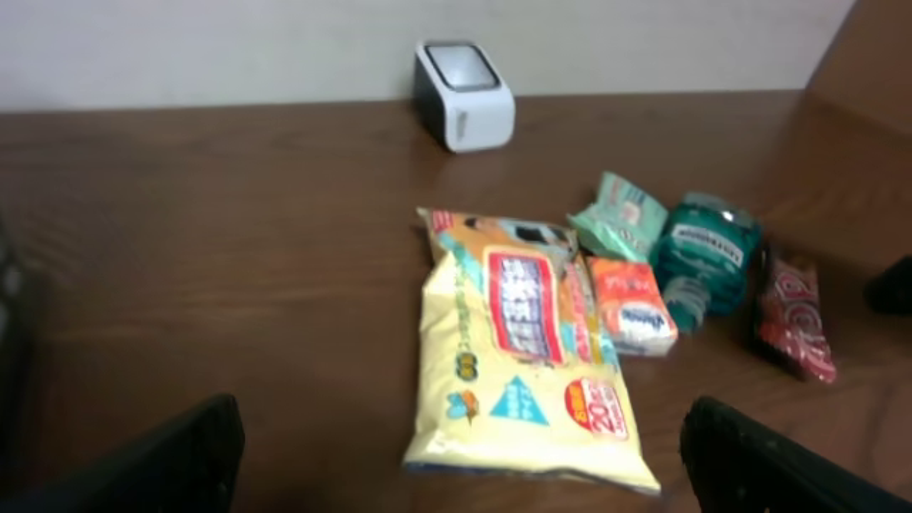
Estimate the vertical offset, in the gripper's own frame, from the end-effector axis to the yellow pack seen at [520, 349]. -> Move 96 millimeters down.
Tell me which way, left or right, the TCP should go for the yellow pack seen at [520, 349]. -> Easy: right.
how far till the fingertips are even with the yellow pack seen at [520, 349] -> Approx. 150 millimeters.
